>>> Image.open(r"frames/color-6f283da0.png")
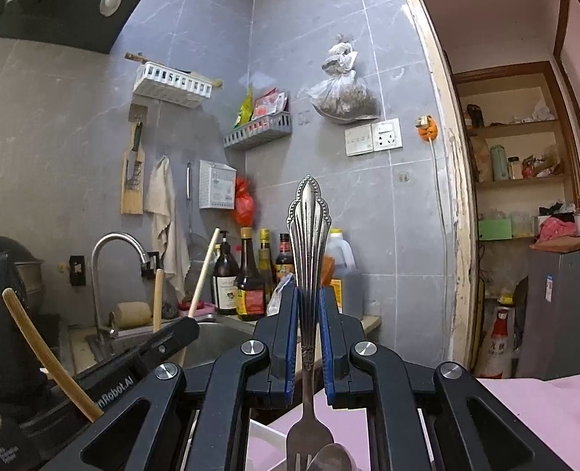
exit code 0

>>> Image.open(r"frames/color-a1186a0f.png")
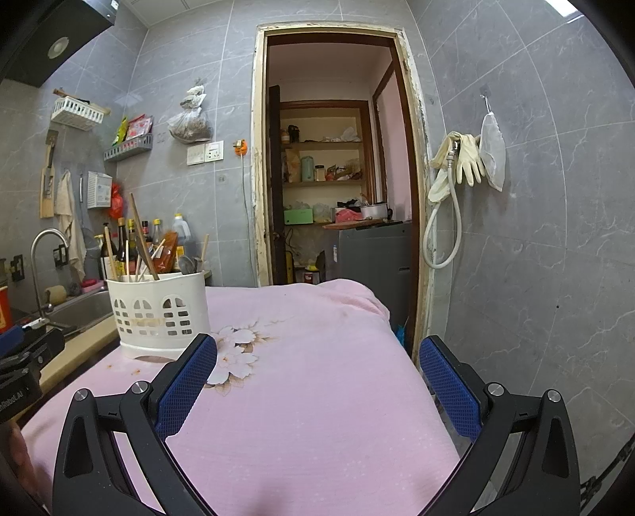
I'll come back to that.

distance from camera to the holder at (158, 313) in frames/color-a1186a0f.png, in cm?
28.7 cm
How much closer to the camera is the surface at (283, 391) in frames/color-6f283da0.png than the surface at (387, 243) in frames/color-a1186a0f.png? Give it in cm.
129.3 cm
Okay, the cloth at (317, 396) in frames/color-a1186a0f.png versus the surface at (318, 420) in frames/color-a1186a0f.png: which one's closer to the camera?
The surface at (318, 420) in frames/color-a1186a0f.png
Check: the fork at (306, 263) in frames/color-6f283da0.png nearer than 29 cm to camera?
Yes
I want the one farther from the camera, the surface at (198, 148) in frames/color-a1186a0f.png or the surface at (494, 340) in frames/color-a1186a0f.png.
The surface at (198, 148) in frames/color-a1186a0f.png
